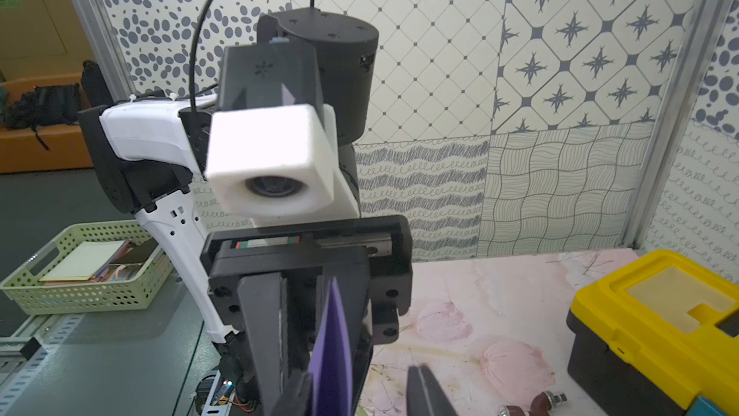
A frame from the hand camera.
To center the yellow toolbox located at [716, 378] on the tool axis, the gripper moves 35.5 centimetres right and 21.9 centimetres down.
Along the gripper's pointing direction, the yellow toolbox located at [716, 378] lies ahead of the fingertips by 16.7 centimetres.
